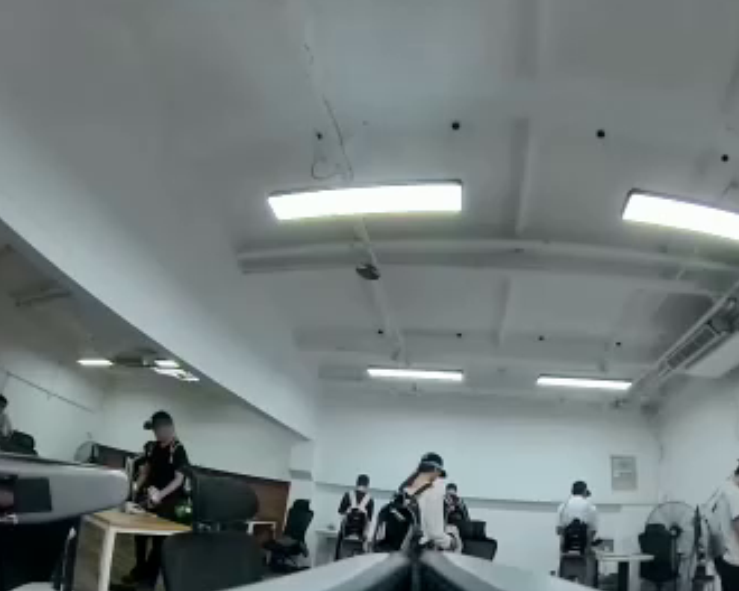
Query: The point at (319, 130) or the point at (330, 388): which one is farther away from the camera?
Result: the point at (330, 388)
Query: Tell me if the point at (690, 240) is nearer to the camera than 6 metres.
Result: yes
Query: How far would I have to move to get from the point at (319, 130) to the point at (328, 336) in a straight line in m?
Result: 2.89 metres
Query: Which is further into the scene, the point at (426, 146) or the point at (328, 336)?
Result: the point at (328, 336)
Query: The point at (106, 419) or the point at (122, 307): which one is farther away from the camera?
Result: the point at (106, 419)
